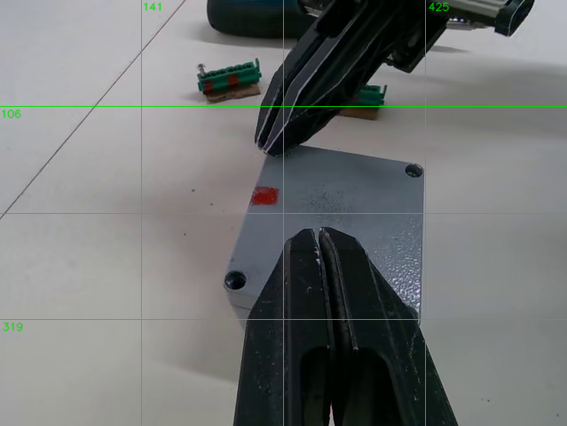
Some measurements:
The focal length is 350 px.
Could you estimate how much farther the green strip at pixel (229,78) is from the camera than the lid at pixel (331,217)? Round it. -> 0.11 m
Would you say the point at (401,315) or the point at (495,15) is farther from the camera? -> The point at (495,15)
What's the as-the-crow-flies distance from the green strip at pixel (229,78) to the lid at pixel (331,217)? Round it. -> 0.15 m
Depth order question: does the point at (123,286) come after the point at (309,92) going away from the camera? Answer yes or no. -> Yes
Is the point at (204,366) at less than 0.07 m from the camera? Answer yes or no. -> No
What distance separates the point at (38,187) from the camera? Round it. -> 0.21 m
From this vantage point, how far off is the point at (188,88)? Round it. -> 0.26 m
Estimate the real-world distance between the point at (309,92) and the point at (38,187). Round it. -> 0.18 m
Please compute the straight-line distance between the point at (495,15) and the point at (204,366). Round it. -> 0.17 m
